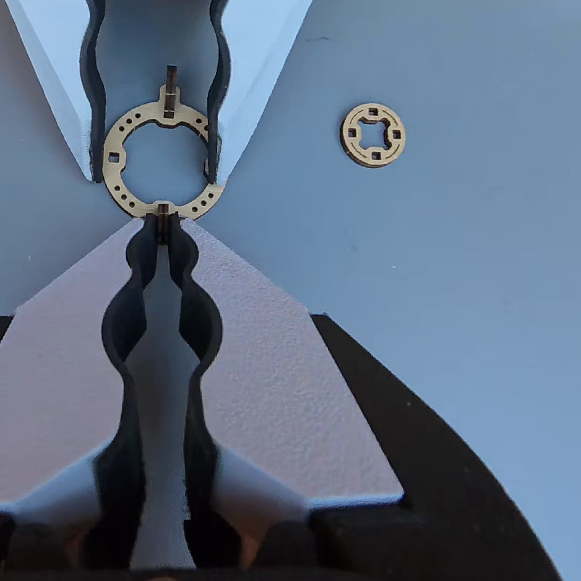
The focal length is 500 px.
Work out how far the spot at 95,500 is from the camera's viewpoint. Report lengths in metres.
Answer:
Maybe 0.067 metres.
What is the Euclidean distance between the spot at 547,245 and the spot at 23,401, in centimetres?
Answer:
Approximately 17.9 centimetres.
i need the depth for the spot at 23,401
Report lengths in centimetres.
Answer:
That's 7.1 centimetres.
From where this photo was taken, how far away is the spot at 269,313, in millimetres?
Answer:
Close to 98 millimetres.
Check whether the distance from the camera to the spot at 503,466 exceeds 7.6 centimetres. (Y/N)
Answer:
Y.
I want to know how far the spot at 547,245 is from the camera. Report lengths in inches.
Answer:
Somewhere near 7.7 inches.
